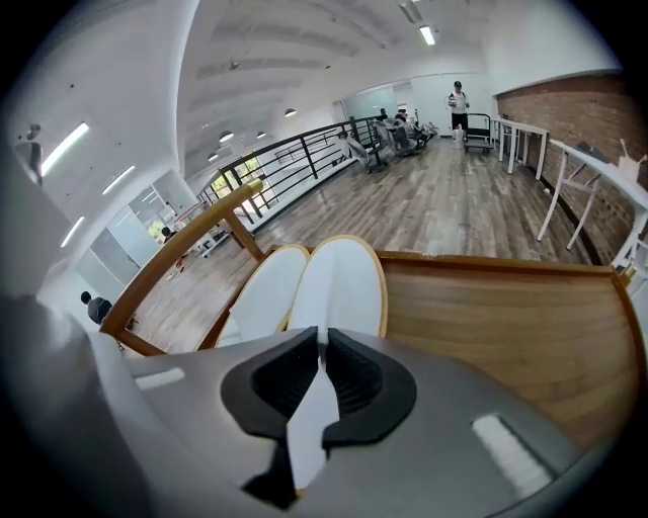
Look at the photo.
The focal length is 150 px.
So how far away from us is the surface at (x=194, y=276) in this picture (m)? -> 1.881 meters
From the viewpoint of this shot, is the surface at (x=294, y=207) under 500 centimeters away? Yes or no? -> Yes
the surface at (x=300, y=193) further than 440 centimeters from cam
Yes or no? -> No
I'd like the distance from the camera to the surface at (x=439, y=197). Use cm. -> 134.7 centimeters
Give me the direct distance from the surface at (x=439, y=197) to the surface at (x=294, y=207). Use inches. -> 77.9 inches
